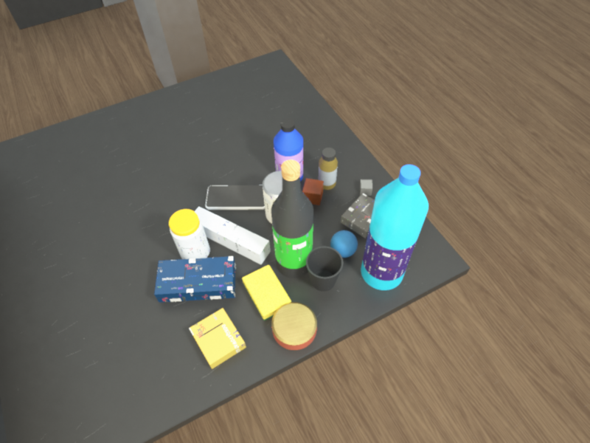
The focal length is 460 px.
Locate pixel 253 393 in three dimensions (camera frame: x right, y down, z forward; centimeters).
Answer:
(-15.0, 61.7, 164.9)

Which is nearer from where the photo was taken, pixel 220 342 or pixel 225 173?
pixel 220 342

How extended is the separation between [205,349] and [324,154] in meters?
0.475

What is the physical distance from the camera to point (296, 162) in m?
0.730

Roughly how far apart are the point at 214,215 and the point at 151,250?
15.7 cm

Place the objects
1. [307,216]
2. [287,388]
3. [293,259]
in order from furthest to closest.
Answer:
[287,388] → [293,259] → [307,216]

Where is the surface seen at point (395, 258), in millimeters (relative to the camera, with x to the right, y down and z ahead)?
(182, 67, 828)

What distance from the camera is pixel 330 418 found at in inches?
62.82

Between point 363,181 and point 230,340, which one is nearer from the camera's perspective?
point 230,340

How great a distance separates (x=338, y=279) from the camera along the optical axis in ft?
3.104

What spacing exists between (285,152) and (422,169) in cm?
140.9

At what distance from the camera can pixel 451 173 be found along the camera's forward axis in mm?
2227

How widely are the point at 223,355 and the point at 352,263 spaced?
326 millimetres

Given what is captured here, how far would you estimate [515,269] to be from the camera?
1.921 m

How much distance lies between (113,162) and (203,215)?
32.9 cm

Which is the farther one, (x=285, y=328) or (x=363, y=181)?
(x=363, y=181)

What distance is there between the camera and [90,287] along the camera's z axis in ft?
3.100

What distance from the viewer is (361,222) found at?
3.262 feet

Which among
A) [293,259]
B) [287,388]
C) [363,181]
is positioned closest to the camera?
[293,259]

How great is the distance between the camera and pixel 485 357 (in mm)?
1708

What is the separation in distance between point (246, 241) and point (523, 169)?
1.795m

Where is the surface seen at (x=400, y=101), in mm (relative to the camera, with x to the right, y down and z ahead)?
(585, -663, 2534)

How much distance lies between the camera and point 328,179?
3.449 ft
